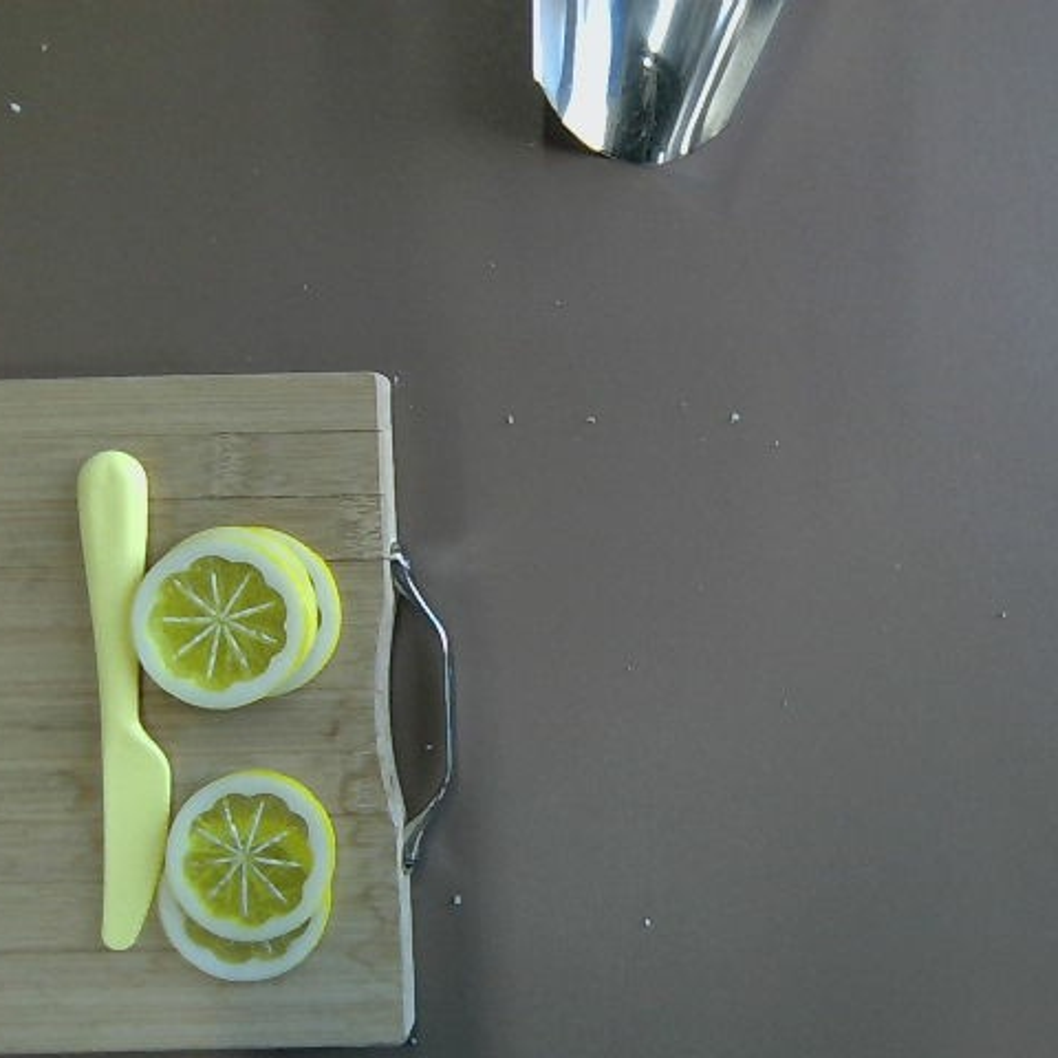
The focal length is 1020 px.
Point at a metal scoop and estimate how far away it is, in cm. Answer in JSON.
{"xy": [642, 78], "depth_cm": 34.7}
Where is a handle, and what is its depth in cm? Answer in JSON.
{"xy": [402, 571], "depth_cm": 36.3}
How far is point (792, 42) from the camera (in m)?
0.363
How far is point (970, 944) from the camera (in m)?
0.380
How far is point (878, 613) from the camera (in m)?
0.374
